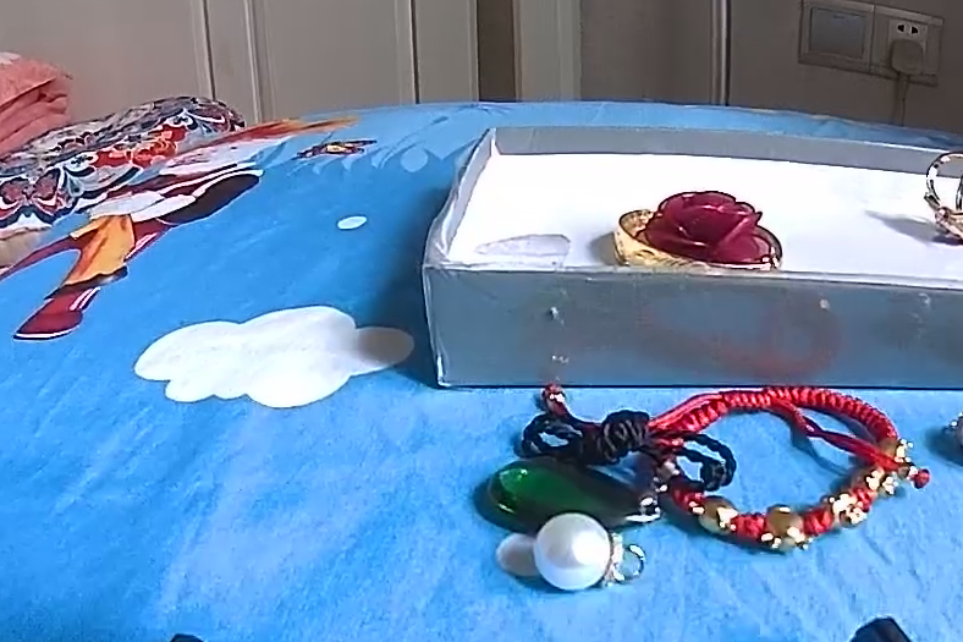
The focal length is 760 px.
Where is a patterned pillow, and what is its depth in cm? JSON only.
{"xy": [22, 192], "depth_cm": 56.8}
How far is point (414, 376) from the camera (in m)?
0.199
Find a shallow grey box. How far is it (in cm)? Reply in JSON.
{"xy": [511, 325], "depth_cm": 18.1}
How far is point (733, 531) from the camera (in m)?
0.142
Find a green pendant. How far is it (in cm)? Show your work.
Position in the image: (532, 490)
Edge pixels: (477, 497), (638, 490)
Apparent span = √((638 - 477)² + (497 - 490)²) = 161 px
Actual span ≈ 3.3 cm
Depth = focal length × actual span / apparent span = 760 × 3.3 / 161 = 15.6 cm
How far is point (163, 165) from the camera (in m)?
0.417
